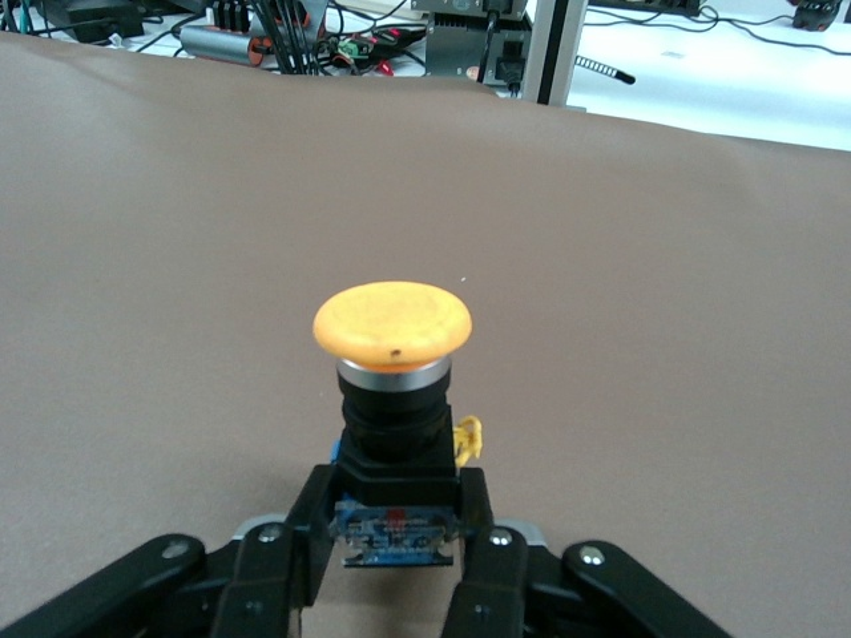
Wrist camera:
[INFO] gripper opening for the round button located at <388, 326>: 3.7 cm
